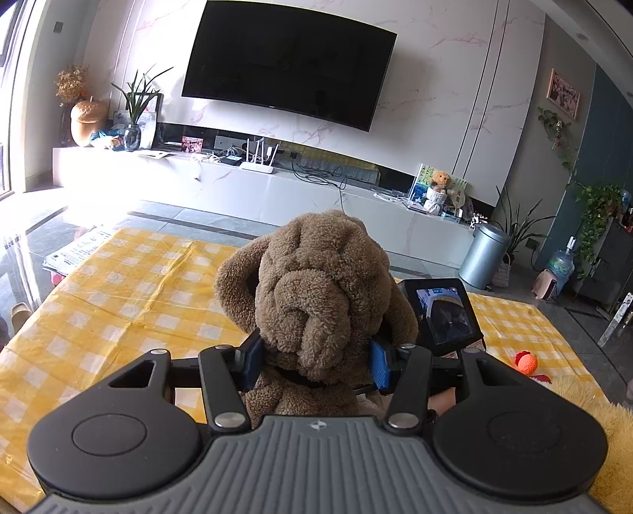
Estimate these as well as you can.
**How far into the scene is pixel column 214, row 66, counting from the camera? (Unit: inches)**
54.6 in

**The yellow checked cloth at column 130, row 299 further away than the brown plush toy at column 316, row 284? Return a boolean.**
true

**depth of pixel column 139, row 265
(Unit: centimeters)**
44.5 cm

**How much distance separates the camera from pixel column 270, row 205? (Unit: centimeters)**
167.8 cm

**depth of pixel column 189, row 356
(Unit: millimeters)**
323 mm

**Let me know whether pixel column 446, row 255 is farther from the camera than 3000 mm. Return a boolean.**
false

